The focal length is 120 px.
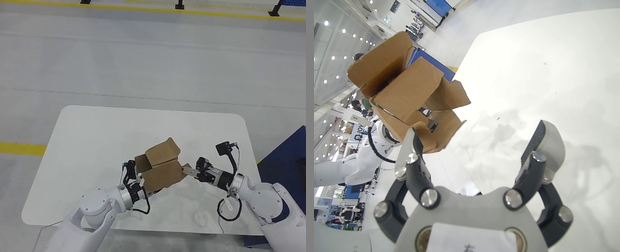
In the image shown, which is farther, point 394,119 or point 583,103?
point 583,103

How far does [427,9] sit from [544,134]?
5.949 meters

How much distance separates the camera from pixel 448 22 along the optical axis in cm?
395.8

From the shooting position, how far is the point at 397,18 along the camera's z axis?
4.327m

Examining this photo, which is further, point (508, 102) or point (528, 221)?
point (508, 102)

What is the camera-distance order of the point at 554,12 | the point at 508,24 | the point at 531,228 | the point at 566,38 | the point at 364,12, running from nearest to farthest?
the point at 531,228, the point at 566,38, the point at 554,12, the point at 508,24, the point at 364,12

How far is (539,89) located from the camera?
310 mm

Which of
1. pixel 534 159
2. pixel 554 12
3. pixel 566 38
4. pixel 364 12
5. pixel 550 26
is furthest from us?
pixel 364 12

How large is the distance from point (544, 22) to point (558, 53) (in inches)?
6.41

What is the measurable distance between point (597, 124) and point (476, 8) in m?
3.810

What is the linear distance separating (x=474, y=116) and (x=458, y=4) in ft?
16.968

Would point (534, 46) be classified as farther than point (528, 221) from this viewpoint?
Yes

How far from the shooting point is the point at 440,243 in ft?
0.136

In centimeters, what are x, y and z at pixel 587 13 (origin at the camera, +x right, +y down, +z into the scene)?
(31.6, -29.2, 27.4)

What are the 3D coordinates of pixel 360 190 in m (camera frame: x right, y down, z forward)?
(-4.322, 2.722, 4.025)

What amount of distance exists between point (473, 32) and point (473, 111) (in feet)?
8.574

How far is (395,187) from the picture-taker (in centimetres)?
7.3

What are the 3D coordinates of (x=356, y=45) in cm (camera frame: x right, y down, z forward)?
(-488.0, -319.0, 432.1)

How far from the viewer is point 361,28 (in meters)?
4.321

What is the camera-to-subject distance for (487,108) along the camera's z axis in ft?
1.387

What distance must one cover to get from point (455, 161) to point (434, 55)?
3554 mm

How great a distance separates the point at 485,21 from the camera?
212.4 cm

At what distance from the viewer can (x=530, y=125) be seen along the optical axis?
0.295 meters
